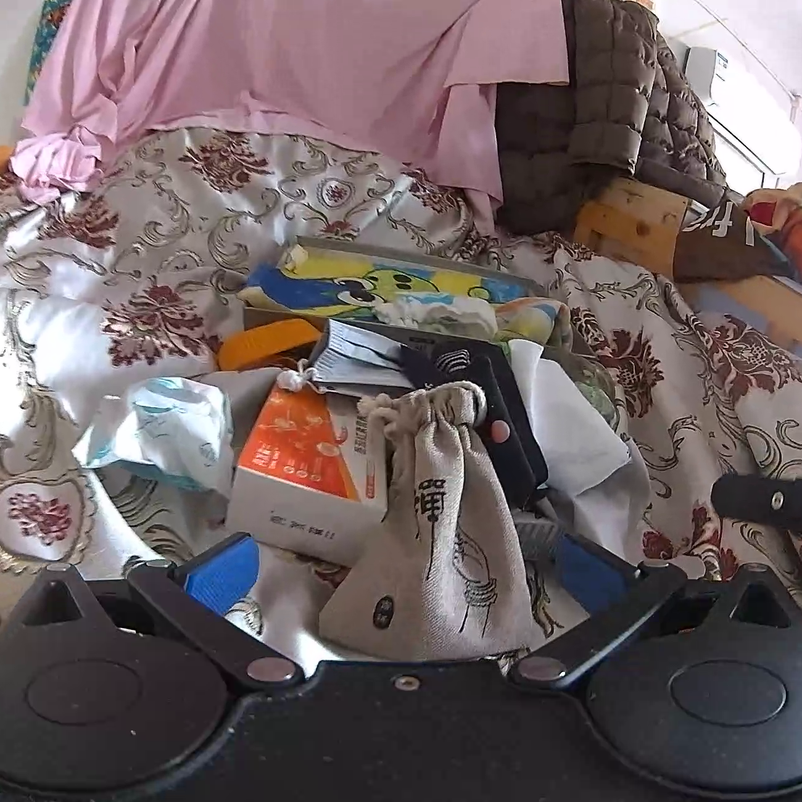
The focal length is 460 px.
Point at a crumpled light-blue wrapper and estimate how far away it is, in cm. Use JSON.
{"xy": [166, 432], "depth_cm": 20.9}
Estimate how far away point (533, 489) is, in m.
0.234
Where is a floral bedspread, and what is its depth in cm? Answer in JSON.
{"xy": [63, 345], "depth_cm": 26.3}
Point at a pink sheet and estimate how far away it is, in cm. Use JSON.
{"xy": [279, 79], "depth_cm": 80.4}
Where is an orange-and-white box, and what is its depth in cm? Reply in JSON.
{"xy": [304, 469], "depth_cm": 22.2}
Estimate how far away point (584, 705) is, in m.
0.052
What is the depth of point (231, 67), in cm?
74.6
